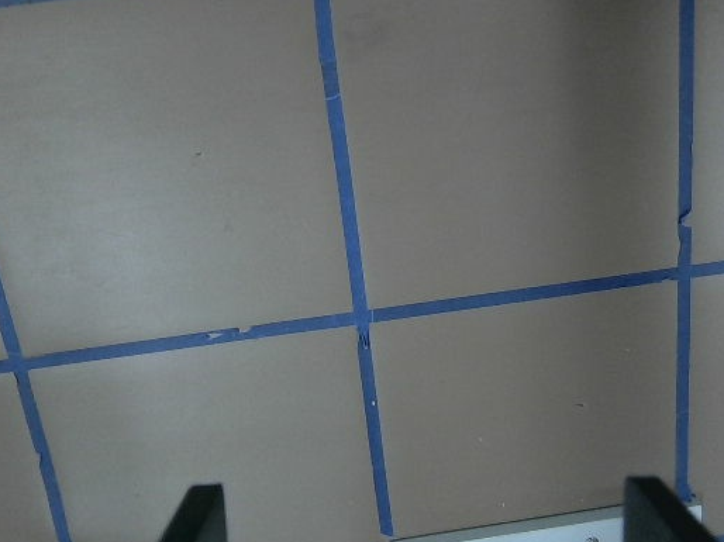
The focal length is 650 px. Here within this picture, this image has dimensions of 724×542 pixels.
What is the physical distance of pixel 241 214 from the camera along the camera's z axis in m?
0.442

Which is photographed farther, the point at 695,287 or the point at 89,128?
the point at 695,287

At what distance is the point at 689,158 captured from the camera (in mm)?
444

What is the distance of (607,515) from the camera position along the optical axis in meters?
0.518

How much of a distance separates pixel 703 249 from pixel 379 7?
0.286 meters

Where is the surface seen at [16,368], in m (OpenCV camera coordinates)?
(-0.244, 0.068, 0.466)

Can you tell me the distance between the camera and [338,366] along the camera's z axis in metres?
0.478

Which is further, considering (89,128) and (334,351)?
(334,351)

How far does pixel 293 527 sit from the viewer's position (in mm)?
515

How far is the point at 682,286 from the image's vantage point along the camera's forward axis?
1.546 ft

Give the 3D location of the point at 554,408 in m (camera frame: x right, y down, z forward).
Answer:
(0.146, 0.105, 0.495)

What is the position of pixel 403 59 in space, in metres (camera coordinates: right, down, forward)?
(0.027, -0.137, 0.417)

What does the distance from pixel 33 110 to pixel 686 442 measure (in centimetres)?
53.1

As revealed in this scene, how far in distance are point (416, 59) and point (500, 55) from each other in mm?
56

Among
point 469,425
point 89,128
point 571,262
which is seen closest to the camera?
point 89,128

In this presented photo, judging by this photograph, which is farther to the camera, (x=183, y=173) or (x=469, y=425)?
(x=469, y=425)

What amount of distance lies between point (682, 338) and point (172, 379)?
0.378 m

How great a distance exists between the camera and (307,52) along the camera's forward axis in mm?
414

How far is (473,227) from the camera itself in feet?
1.482

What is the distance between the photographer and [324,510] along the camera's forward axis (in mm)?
512

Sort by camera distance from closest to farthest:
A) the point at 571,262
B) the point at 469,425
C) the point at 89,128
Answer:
1. the point at 89,128
2. the point at 571,262
3. the point at 469,425

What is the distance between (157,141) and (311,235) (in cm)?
11.8

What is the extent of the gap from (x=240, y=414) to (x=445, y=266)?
0.611 ft
